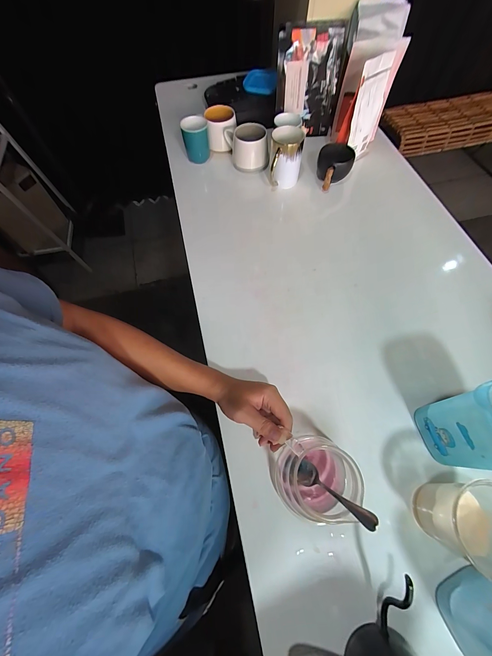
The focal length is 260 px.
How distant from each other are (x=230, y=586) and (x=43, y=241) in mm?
1805

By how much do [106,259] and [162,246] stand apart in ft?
1.382

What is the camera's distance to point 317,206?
69.4 cm

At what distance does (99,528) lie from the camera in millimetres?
177

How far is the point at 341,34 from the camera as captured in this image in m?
0.585

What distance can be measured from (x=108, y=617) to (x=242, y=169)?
0.757 metres

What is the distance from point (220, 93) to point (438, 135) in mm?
1533

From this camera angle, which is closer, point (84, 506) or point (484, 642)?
point (84, 506)

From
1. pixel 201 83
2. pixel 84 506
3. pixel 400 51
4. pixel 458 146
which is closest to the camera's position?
pixel 84 506

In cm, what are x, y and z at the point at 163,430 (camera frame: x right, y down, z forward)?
(-9.2, 11.4, 29.3)

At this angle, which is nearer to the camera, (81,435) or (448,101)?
(81,435)

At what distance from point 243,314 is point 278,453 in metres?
0.248

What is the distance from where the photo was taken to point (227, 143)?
0.673 metres

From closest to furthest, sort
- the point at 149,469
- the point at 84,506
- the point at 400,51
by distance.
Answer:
the point at 84,506 → the point at 149,469 → the point at 400,51

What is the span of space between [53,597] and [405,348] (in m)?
0.517

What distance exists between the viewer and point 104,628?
6.28 inches

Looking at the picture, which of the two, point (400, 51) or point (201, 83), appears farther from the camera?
point (201, 83)

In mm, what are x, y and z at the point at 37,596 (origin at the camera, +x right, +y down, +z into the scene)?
(-105, 136, 134)

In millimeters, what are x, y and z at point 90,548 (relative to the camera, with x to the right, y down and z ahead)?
(-98, 138, 166)

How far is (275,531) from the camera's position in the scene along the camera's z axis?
1.158ft

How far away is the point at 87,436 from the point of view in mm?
189

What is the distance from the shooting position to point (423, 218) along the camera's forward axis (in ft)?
1.965

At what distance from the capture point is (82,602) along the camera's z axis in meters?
0.151
